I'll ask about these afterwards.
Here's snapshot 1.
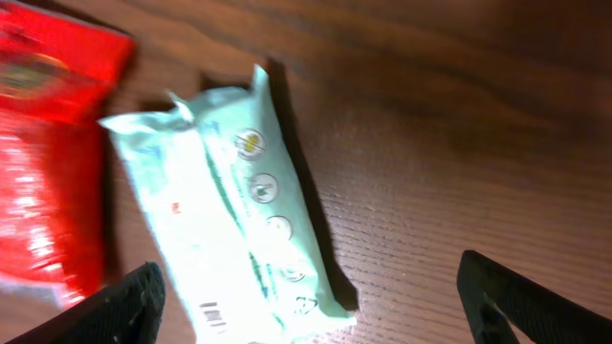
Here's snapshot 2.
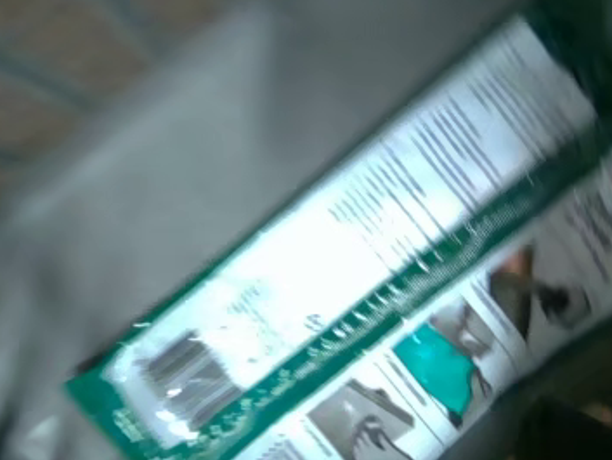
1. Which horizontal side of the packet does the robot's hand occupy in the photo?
Left
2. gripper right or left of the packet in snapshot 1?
Right
